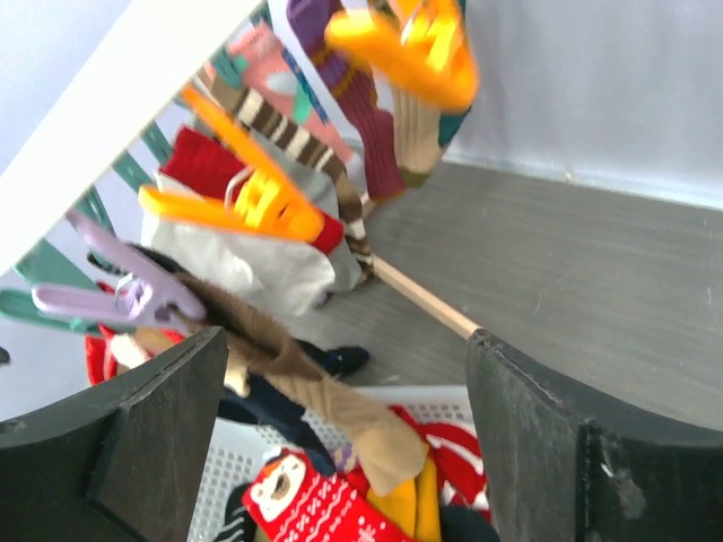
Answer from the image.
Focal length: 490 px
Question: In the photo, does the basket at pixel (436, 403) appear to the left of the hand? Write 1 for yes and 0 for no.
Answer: 0

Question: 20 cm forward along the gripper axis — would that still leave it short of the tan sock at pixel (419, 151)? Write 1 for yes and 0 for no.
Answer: 1

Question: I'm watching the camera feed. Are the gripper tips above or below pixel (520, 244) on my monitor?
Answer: In the photo, the gripper tips are below pixel (520, 244).

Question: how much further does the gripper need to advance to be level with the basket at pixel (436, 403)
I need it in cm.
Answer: 11.4 cm along the approach axis.

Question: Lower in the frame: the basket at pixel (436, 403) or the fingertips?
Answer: The basket at pixel (436, 403) is lower in the frame.

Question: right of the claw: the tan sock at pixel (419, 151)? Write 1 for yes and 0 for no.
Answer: 1

